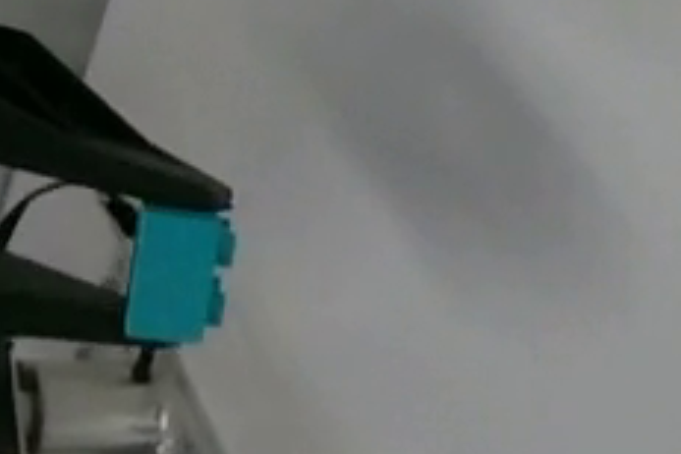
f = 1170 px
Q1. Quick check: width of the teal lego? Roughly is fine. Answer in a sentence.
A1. The span of the teal lego from edge to edge is 1 inch.

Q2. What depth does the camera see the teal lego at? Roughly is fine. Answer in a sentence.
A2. The depth of the teal lego is 11 inches.

